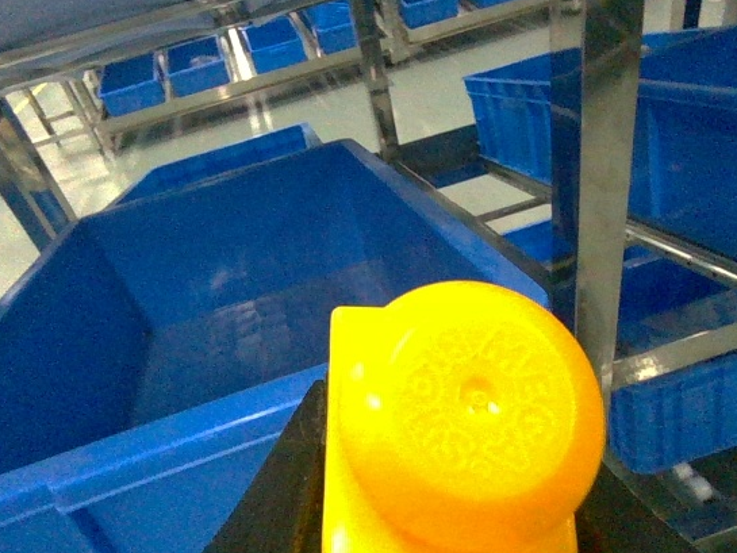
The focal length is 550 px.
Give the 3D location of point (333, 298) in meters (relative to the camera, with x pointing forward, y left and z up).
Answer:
(0.664, 0.044, -0.026)

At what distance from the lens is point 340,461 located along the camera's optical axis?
0.234 ft

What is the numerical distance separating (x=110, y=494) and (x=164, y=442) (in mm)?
32

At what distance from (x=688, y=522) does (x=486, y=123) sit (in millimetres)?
739

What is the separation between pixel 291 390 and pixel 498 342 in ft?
0.614

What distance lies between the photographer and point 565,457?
0.199 ft

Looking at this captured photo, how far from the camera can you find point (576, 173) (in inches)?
14.04

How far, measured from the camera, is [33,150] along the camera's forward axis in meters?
0.956

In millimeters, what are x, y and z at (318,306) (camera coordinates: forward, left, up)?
(658, 61, -36)

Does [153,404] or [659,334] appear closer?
[659,334]

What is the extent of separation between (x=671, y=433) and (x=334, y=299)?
1.730 ft

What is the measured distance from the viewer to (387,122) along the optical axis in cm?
107.5

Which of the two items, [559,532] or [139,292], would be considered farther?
[139,292]

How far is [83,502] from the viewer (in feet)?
0.742

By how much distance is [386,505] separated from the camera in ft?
0.202

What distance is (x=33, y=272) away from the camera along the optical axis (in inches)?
19.29

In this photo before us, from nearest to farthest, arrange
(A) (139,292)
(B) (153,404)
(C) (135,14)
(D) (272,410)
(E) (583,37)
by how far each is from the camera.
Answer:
(D) (272,410), (E) (583,37), (C) (135,14), (B) (153,404), (A) (139,292)

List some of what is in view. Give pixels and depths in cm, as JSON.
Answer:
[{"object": "yellow block", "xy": [461, 444], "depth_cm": 6.0}]
